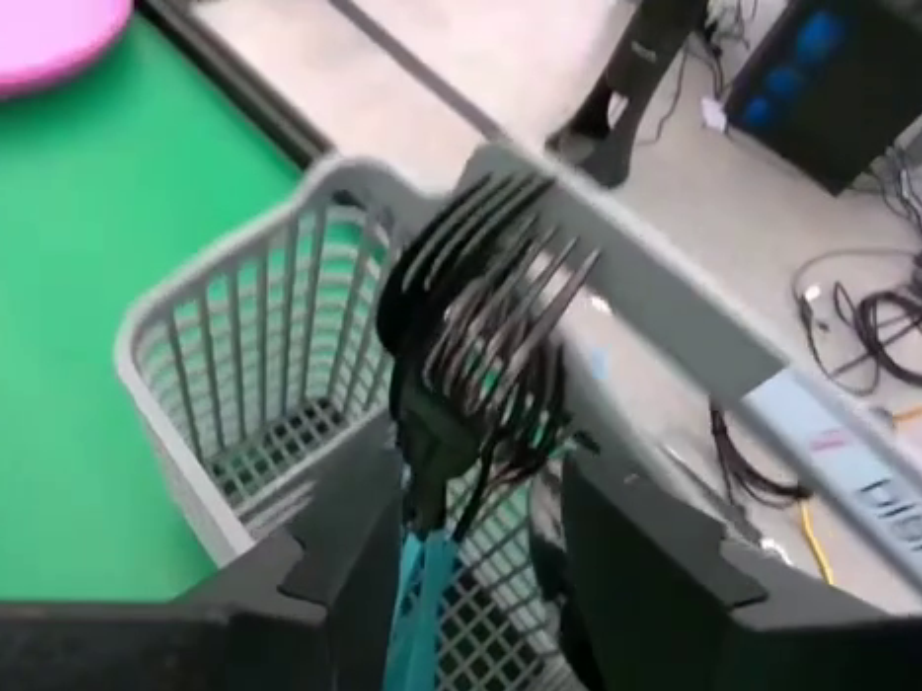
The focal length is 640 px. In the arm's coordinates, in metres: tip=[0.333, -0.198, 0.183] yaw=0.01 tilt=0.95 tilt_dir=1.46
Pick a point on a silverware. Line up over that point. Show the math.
Silverware: at (476, 314)
Spot straight below the gripper: (370, 647)
Offset right in the picture ≈ 0.003 m
Offset up in the picture ≈ 0.040 m
Picture right, in the arm's axes = (cos(yaw), sin(yaw)) = (cos(0.01), sin(0.01)) = (1.000, 0.010)
Picture up, in the arm's axes = (-sin(yaw), cos(yaw)) = (-0.010, 1.000)
Move = offset right * picture right + offset up * picture up = 0.003 * (1.000, 0.010) + 0.040 * (-0.010, 1.000) = (0.003, 0.040) m
Target = tip + move = (0.333, -0.198) + (0.003, 0.040) = (0.336, -0.158) m
Distance to move = sqrt(0.003^2 + 0.040^2) = 0.040 m
Lined up to begin with (within 0.02 m)? 0.040 >= 0.02, so no
